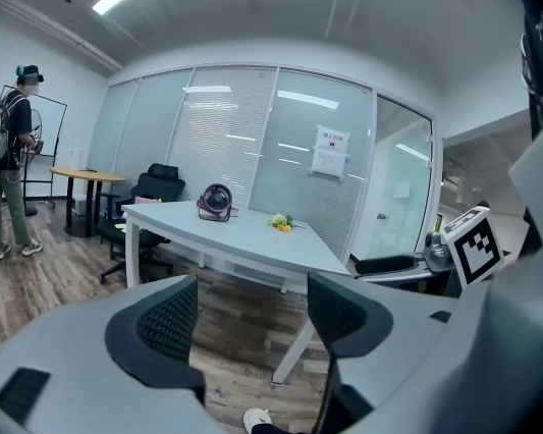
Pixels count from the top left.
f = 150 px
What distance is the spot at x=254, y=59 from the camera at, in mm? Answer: About 1295 millimeters.
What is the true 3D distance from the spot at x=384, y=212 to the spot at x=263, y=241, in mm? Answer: About 1935 millimeters.
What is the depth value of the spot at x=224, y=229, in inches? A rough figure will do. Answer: About 27 inches.
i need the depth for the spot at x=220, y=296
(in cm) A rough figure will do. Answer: About 126 centimeters.
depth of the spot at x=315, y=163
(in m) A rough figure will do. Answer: About 1.45 meters.
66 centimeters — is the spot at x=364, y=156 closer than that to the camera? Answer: No.
